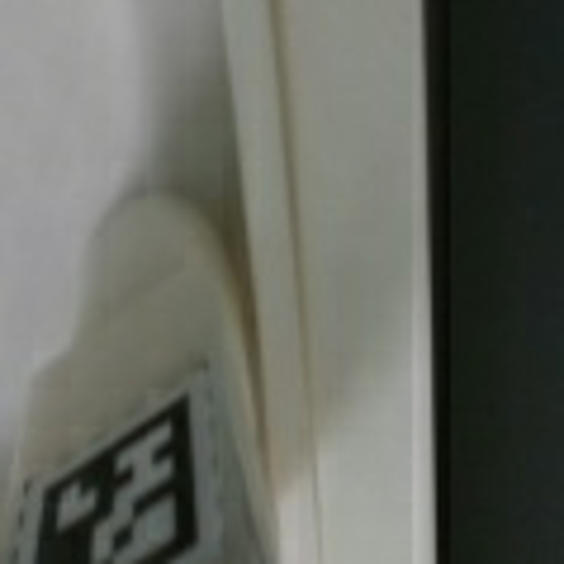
1. Which is at a greater distance from the camera, the point at (35, 362) or the point at (391, 130)?
The point at (35, 362).
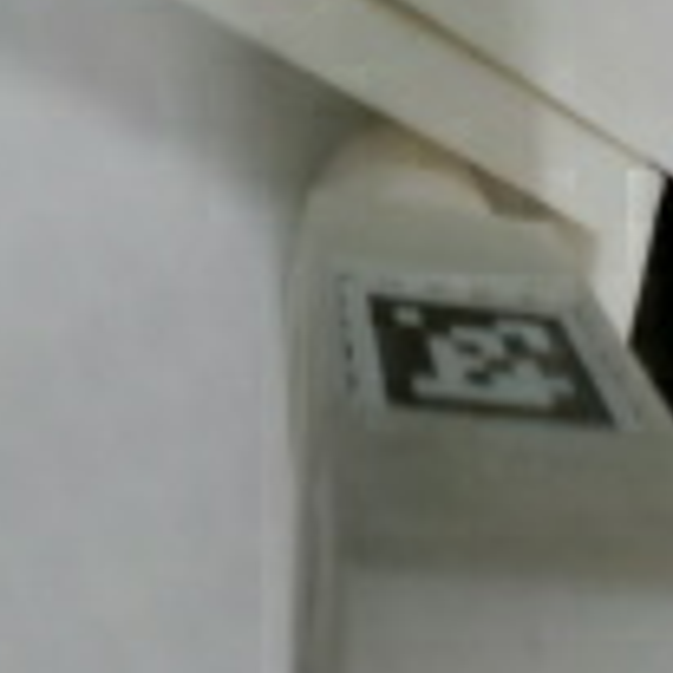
2. Which is at a greater distance from the camera, the point at (552, 499) or the point at (617, 75)?
The point at (617, 75).
